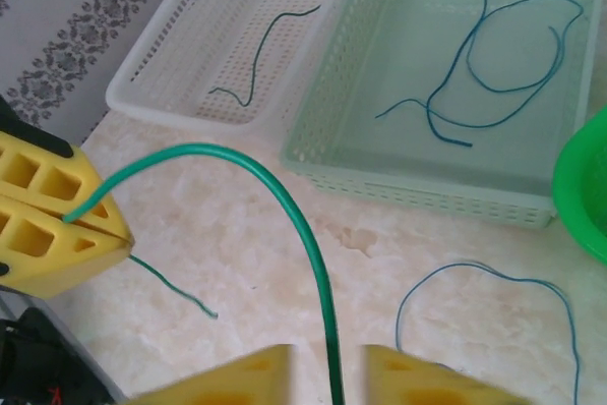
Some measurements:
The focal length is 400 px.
Prompt: What lateral offset do the fingertips have to make up to be aligned with the bright green basket at column 602, row 177?
Response: right by 8.8 inches

Prompt: How far forward along the gripper's pointing direction does the bright green basket at column 602, row 177 sit relative to the gripper's fingertips?
Response: approx. 9.1 inches

